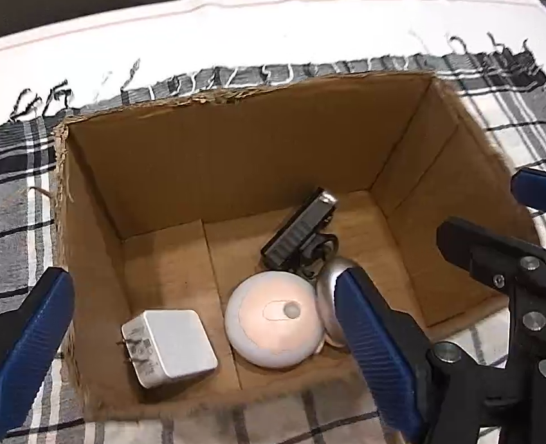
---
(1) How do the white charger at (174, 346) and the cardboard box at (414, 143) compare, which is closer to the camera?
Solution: the white charger
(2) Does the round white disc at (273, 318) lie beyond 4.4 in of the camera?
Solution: yes
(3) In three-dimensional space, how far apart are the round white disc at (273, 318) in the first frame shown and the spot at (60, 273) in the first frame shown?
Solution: ~6.8 in
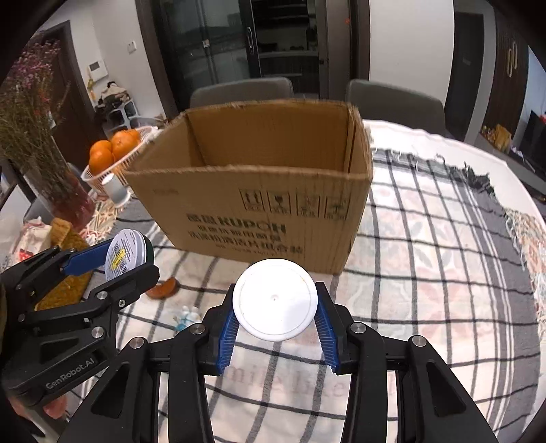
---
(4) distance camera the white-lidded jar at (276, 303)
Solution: ~3.6 in
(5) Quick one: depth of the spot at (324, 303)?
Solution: ~3.7 in
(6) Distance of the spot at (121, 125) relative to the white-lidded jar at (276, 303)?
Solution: ~78.6 in
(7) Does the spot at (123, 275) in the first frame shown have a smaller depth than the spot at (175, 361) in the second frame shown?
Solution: no
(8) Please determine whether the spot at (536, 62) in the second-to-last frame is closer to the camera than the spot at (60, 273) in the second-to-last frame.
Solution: no
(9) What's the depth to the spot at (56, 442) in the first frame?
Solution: ~9.0 in
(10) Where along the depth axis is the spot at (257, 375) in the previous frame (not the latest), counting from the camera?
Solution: ~10.6 in
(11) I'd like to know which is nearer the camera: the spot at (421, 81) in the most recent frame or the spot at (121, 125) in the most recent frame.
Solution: the spot at (421, 81) in the most recent frame
